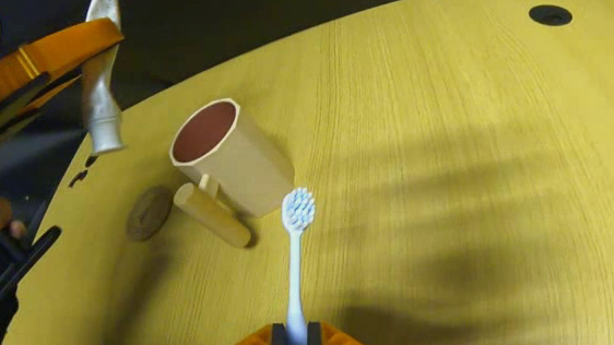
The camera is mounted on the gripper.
What distance separates the surface at (63, 233) from the camera?
A. 110 cm B. 53 cm
B

The surface at (363, 92) and the cup at (229, 153): distance?
A. 17 cm B. 10 cm C. 6 cm D. 29 cm
A

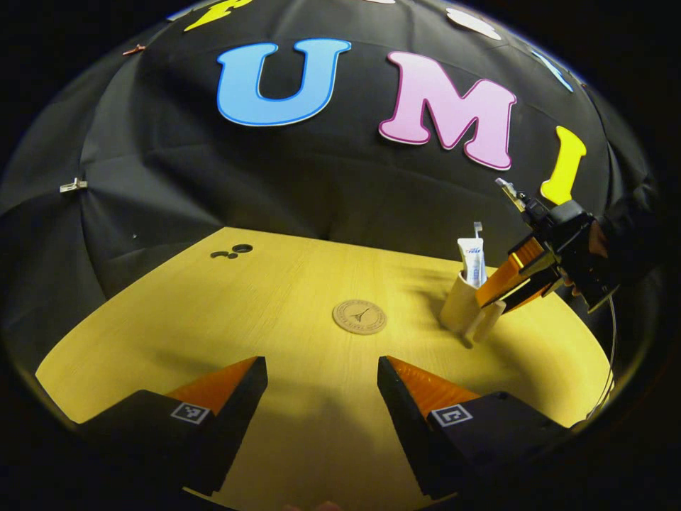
What distance separates the surface at (206, 357) from the camera?
A. 33 cm B. 51 cm C. 22 cm
C

The surface at (335, 270) and the coaster at (359, 316): distance?
A. 3 cm B. 16 cm C. 7 cm D. 2 cm
B

